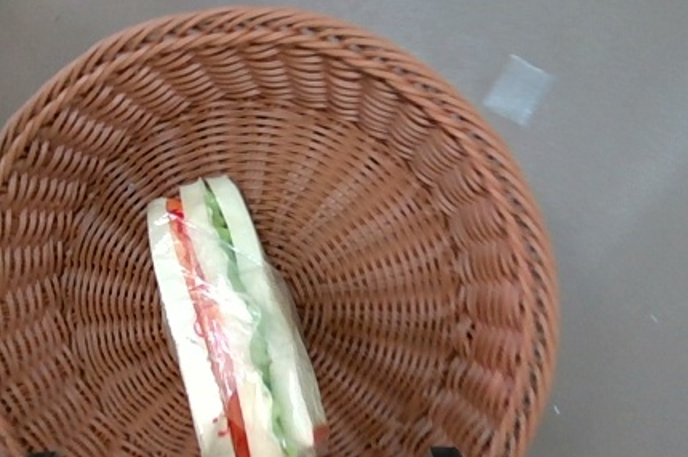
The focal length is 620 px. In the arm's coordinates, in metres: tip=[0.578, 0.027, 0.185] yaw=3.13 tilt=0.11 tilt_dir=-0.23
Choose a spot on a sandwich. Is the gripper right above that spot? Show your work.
Sandwich: at (244, 365)
Going straight down, the gripper lands at: (283, 316)
Gap right in the image ≈ -0.015 m
Gap up in the image ≈ -0.015 m
Image right, in the arm's axes = (cos(yaw), sin(yaw)) = (cos(3.13), sin(3.13)) = (-1.000, 0.012)
Image up, in the arm's axes = (-sin(yaw), cos(yaw)) = (-0.012, -1.000)
Move = gap right × image right + gap up × image up = -0.015 × (-1.000, 0.012) + (-0.015) × (-0.012, -1.000) = (0.015, 0.015) m
Target = tip + move = (0.578, 0.027) + (0.015, 0.015) = (0.593, 0.042) m
Distance to move = √(0.015² + 0.015²) = 0.021 m
Lined up (within 0.02 m)? 0.021 ≥ 0.02, so no
